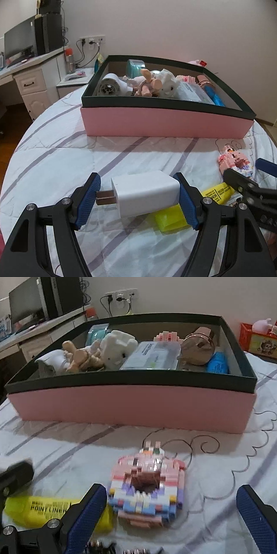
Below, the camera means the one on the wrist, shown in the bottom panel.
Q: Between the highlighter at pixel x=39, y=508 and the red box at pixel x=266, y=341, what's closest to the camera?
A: highlighter
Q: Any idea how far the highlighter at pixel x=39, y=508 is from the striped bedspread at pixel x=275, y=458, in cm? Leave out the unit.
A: 19.6
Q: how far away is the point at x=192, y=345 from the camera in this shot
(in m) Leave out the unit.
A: 0.217
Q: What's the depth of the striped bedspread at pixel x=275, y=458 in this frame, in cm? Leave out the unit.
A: 11.5
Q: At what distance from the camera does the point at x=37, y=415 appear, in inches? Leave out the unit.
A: 7.8
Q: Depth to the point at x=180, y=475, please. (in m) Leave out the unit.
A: 0.108
